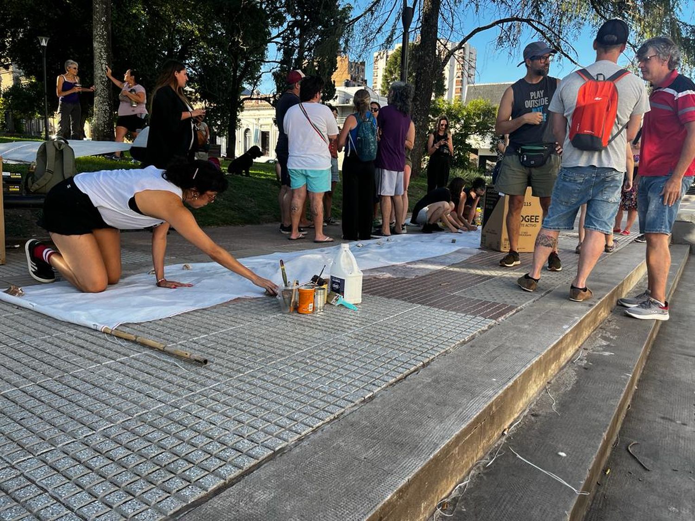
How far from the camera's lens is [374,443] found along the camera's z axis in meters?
1.72

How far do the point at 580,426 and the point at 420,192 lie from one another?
12.0 metres

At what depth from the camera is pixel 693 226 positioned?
9.01 meters

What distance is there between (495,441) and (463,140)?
1679 inches

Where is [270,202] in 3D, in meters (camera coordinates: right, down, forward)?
(-1.32, -0.99, 9.00)

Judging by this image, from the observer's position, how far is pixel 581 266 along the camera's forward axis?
12.5ft

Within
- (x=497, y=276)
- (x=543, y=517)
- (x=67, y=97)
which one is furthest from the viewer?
(x=67, y=97)

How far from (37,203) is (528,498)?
4696 millimetres

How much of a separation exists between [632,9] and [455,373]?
1402 centimetres

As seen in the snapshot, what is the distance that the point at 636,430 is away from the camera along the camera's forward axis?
8.98ft

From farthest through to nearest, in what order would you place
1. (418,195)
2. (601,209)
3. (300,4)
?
1. (300,4)
2. (418,195)
3. (601,209)

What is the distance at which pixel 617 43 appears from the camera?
12.5ft

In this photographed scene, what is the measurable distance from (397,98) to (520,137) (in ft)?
7.35

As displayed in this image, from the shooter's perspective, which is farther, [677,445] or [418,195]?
[418,195]

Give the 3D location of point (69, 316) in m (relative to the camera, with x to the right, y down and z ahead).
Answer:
(-1.54, 0.31, 2.92)

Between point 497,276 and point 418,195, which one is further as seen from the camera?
point 418,195

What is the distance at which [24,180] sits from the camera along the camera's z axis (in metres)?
5.14

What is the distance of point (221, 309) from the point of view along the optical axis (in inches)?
130

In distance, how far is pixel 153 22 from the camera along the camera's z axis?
68.1 ft

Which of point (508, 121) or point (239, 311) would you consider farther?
point (508, 121)

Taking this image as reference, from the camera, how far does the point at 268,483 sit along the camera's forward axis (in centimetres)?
149

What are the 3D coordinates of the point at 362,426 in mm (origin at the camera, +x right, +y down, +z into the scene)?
(52, 580, 1838)

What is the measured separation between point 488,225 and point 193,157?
345 centimetres
